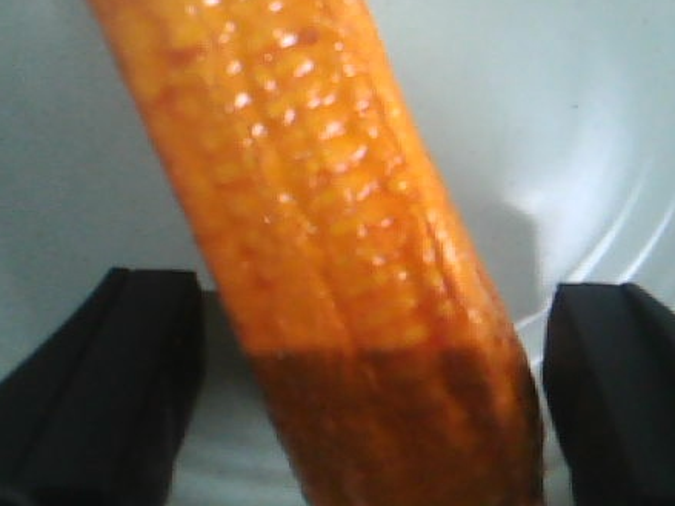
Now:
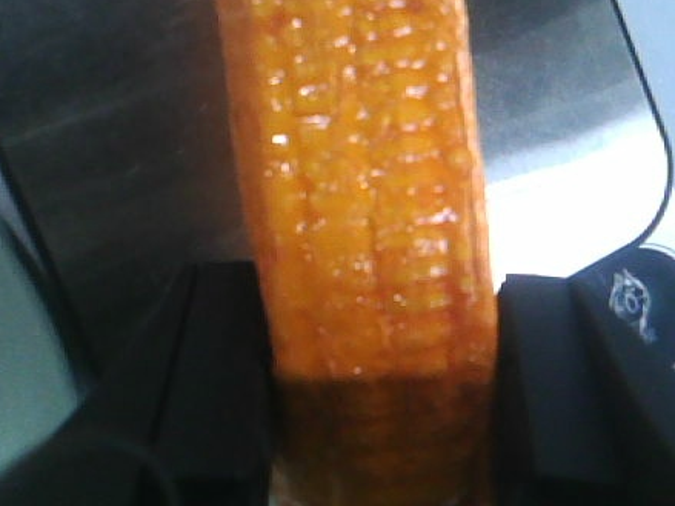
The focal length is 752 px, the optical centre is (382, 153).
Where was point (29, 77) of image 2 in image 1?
out of view
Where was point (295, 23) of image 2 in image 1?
moved
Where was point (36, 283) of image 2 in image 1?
out of view
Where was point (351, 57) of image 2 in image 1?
moved
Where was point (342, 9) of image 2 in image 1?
moved
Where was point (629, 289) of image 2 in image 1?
out of view
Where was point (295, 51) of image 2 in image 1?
moved
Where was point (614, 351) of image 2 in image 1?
on the gripper
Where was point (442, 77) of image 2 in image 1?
moved
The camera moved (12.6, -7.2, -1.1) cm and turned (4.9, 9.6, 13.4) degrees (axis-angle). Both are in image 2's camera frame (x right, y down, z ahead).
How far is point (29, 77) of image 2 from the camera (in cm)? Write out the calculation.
Same point in image 1: out of view, so can't triangulate
Depth ≈ 14.1 cm
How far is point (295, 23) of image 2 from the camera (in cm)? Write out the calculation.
Same point in image 1: it moved, so can't triangulate
Depth ≈ 9.1 cm
